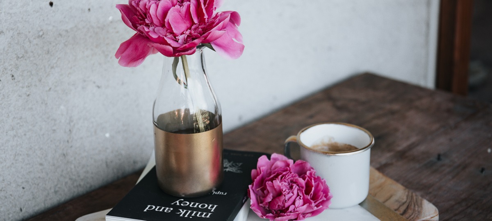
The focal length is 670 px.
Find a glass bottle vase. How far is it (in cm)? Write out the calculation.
Pixel: (187, 128)
Opposite edges: (185, 55), (189, 196)
Size in pixels = √((189 − 185)² + (196 − 55)²) = 141 px
Physical size ≈ 15.5 cm
Distance from the camera = focal length × physical size / size in pixels = 670 × 15.5 / 141 = 73.7 cm
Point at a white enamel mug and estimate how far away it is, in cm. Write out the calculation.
Pixel: (338, 163)
Opposite edges: (312, 125), (364, 198)
Size in pixels = √((364 − 312)² + (198 − 125)²) = 90 px
Physical size ≈ 10.4 cm
Distance from the camera = focal length × physical size / size in pixels = 670 × 10.4 / 90 = 77.4 cm
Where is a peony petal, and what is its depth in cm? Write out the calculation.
Pixel: (134, 50)
Opposite edges: (118, 61), (150, 41)
Size in pixels = √((150 − 118)² + (61 − 41)²) = 38 px
Physical size ≈ 3.9 cm
Distance from the camera = focal length × physical size / size in pixels = 670 × 3.9 / 38 = 68.8 cm
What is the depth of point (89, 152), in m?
0.883
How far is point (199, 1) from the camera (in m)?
0.673
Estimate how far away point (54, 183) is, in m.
0.855
